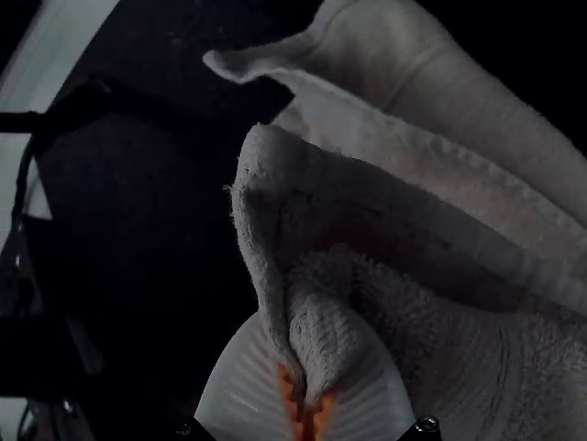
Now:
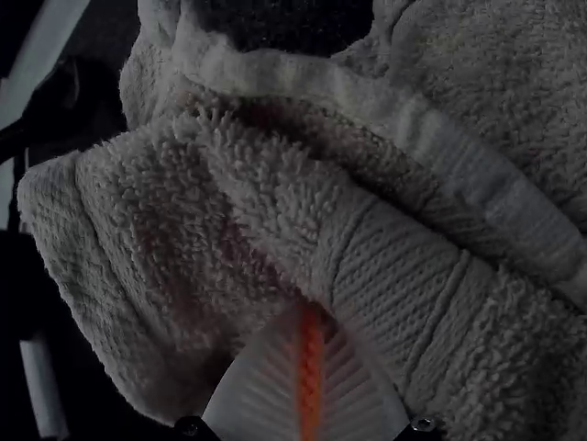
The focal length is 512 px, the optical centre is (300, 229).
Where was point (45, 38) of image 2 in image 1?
[28, 77]
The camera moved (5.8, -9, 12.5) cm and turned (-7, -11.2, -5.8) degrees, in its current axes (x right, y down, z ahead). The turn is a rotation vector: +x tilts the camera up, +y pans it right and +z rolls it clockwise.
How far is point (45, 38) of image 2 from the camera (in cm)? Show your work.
In image 1: (28, 77)
Lens distortion: too large to triangulate
Depth by eye ≈ 45.4 cm
